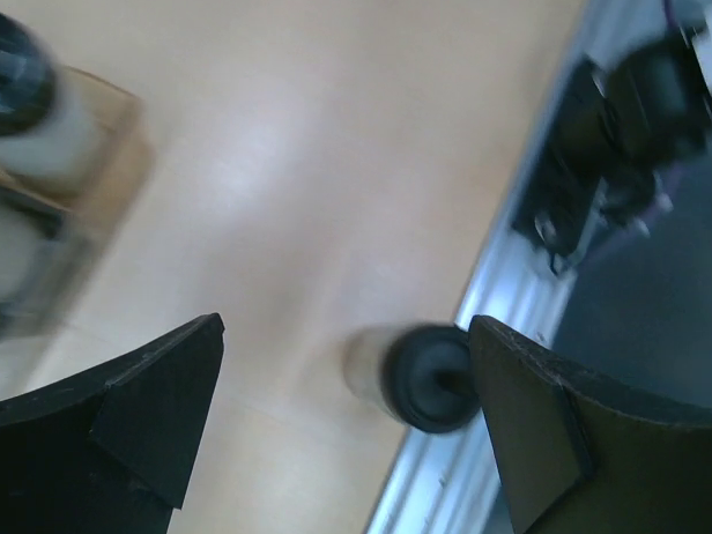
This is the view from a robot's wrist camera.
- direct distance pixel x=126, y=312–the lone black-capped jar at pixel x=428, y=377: 0.209 m
